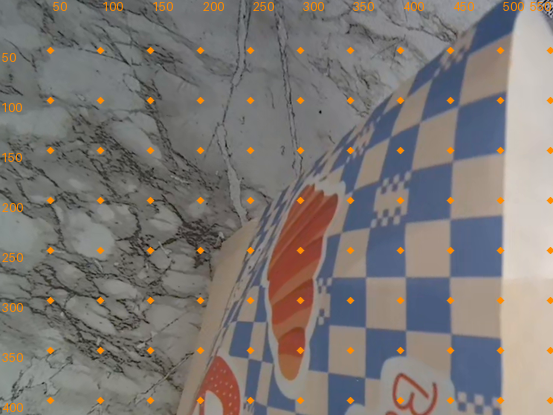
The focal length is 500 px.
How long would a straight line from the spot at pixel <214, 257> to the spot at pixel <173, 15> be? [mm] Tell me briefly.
155 mm or so.
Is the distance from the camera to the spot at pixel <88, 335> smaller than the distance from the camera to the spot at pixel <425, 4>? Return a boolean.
true
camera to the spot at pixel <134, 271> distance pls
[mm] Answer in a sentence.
The depth is 326 mm.
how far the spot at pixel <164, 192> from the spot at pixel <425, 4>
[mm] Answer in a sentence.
They're about 285 mm apart.
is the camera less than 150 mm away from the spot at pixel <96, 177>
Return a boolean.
false
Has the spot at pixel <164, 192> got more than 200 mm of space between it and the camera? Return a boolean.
true
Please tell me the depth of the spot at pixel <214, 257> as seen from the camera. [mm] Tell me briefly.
345 mm.
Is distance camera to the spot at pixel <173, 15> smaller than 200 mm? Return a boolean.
false
